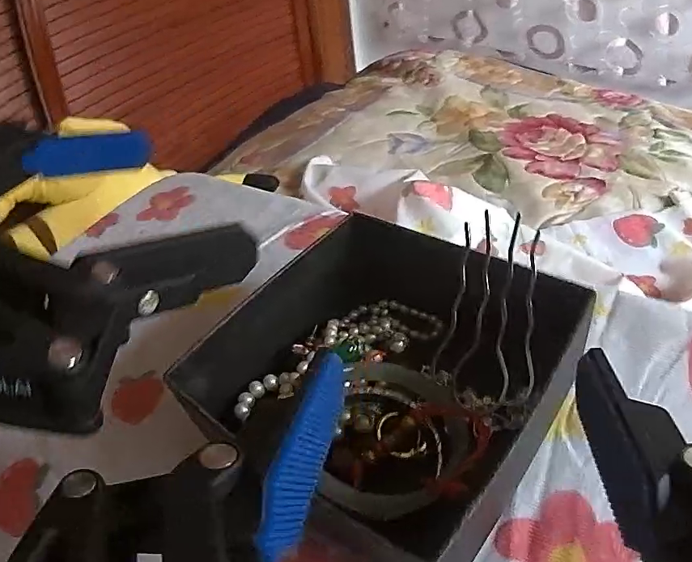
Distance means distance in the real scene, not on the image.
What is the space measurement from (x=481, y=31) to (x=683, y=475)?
208.9 cm

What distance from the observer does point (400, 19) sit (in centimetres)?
197.2

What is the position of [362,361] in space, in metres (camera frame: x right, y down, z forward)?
(0.006, 0.035, 0.218)

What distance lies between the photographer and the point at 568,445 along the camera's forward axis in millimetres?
191

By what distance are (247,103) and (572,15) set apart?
1.290 m

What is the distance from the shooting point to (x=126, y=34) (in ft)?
2.624

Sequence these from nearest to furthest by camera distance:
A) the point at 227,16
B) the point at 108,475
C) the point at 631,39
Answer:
the point at 108,475
the point at 227,16
the point at 631,39

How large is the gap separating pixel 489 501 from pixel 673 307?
169 millimetres

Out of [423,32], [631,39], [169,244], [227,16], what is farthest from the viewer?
[423,32]

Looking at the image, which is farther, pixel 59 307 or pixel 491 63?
pixel 491 63

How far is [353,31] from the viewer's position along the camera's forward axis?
2.133 metres

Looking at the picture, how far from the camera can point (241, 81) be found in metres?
1.082

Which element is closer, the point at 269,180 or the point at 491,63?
the point at 269,180

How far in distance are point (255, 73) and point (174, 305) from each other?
1.114m

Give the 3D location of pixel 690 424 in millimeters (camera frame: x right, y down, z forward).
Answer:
(150, 70, 178)

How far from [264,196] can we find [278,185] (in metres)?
0.432

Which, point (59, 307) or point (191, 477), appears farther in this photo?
point (59, 307)

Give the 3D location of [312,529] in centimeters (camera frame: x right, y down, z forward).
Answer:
(-1.8, 10.2, 18.9)

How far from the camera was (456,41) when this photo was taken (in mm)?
1895

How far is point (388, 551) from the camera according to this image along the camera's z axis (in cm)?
13.1

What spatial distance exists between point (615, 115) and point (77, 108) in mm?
1127

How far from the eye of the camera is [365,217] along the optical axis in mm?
241

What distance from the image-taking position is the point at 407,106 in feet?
3.465
